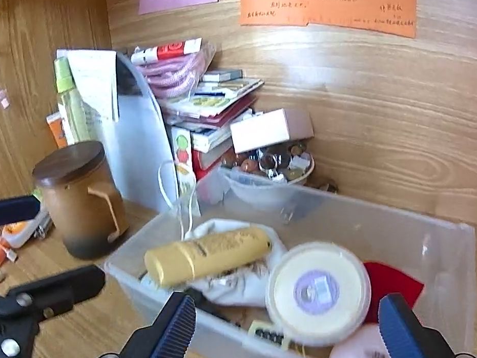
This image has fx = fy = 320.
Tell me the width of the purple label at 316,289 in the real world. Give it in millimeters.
29 millimeters.

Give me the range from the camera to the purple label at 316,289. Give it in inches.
7.8 inches.

